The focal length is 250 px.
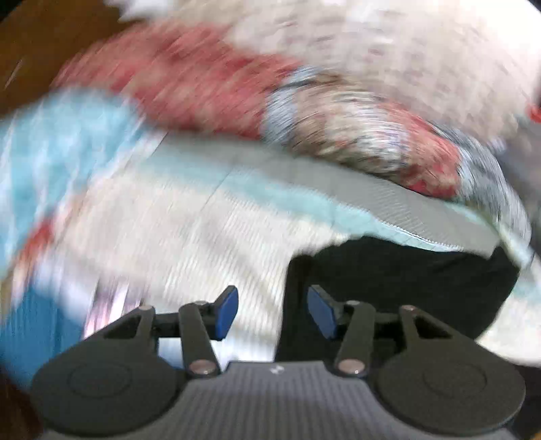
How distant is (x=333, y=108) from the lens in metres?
0.669

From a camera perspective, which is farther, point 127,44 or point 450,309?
point 127,44

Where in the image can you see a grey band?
(338, 176)

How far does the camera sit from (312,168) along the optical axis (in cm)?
60.3

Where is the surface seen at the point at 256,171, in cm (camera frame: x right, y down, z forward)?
(-4.3, -13.1, 53.3)

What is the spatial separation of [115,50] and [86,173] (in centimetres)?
53.0

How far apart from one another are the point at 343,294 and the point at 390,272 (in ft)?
0.355

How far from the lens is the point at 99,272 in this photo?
261 mm

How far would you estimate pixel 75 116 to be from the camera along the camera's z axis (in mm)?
386

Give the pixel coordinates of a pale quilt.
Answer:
(189,230)

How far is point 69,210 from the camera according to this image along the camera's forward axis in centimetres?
31.9

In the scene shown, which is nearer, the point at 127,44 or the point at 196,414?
the point at 196,414

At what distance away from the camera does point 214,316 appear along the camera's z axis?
99 mm

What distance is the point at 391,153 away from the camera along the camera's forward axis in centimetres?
61.1

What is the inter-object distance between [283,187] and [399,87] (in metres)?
1.036

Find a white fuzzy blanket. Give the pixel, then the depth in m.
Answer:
[389,44], 0.881 m

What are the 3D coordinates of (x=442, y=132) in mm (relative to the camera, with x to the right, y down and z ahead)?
(653, -394, 776)

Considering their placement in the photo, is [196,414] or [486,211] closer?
[196,414]

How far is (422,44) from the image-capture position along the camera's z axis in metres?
0.832

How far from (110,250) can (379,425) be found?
35.7 centimetres
